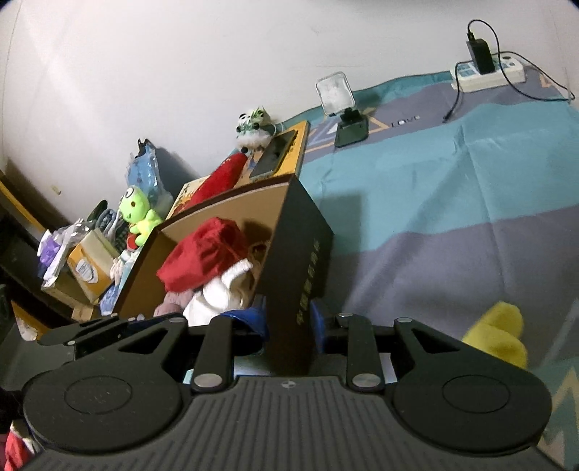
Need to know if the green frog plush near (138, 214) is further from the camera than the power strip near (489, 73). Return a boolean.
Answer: true
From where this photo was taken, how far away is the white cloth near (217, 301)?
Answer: around 31.4 cm
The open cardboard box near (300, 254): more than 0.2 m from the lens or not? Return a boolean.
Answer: true
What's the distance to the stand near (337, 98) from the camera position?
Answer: around 48.5 cm
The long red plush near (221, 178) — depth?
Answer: around 63.5 cm
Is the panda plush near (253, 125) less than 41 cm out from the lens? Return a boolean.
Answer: false
